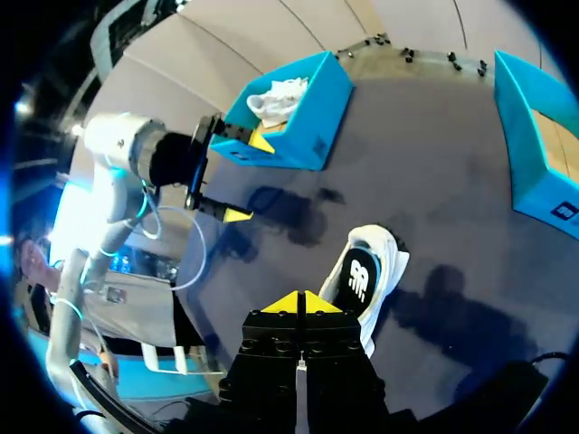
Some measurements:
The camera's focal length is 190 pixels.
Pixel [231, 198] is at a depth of 0.608 metres.
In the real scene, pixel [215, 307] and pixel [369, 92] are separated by 0.770 metres, point to point.
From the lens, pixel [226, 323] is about 0.467 metres away.
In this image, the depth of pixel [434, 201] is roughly 0.266 metres.
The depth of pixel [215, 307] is 0.512 metres.
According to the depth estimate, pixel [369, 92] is 0.399 metres from the camera.
